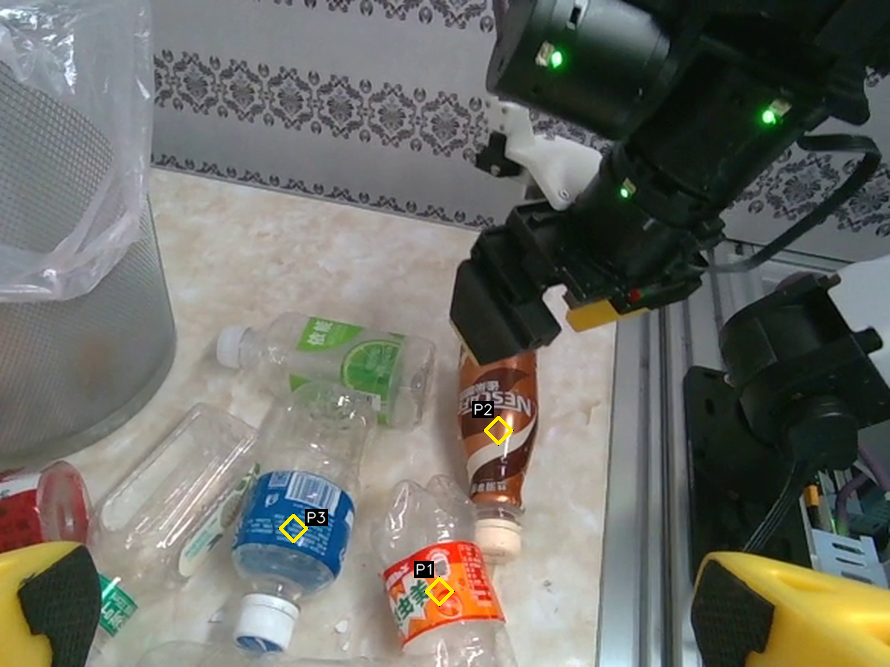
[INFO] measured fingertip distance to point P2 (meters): 0.303
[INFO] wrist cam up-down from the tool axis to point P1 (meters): 0.171 down
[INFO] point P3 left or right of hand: left
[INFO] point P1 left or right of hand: right
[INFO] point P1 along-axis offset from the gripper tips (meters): 0.156
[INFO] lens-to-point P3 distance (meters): 0.323
